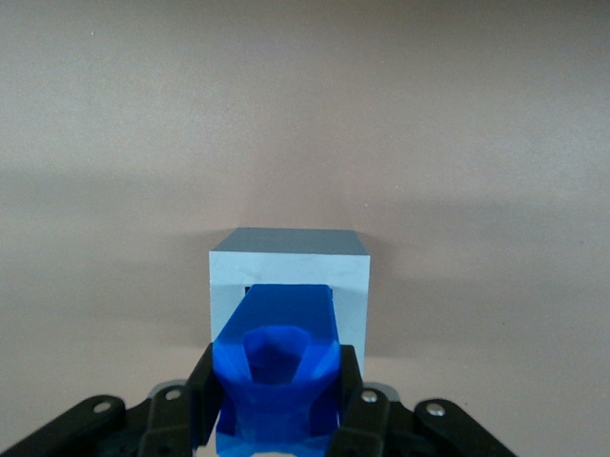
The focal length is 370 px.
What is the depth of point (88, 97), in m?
0.263
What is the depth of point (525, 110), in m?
0.266
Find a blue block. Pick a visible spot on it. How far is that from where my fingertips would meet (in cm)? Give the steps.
Where the fingertips would meet: at (286, 355), depth ≈ 15.5 cm
Blue block: at (276, 351), depth ≈ 14.3 cm
Ahead = object depth − fingertip depth = 14.3 − 15.5 = -1.2 cm
Right of the fingertips ≈ -0.3 cm
Down from the fingertips ≈ -0.5 cm
Straight-line distance = √(ahead² + right² + down²) = √((-1.2)² + (-0.3)² + (-0.5)²) = 1.3 cm
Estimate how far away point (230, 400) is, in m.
0.124
